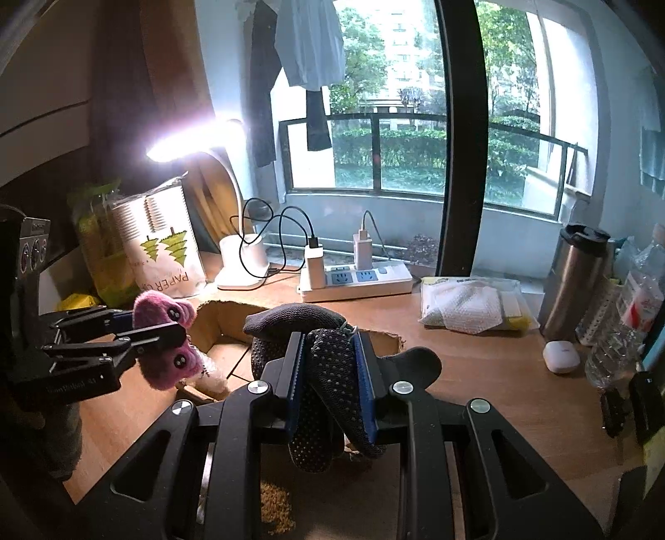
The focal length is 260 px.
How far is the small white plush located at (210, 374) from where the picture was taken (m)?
0.254 meters
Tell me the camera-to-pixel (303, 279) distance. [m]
0.438 meters
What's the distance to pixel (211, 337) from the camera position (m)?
0.332 meters
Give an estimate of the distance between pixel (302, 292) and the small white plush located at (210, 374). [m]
0.203 meters
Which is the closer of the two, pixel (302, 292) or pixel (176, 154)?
pixel (176, 154)
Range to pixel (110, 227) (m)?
0.356 meters
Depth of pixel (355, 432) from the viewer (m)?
0.097 meters
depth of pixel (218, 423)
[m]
0.065 meters
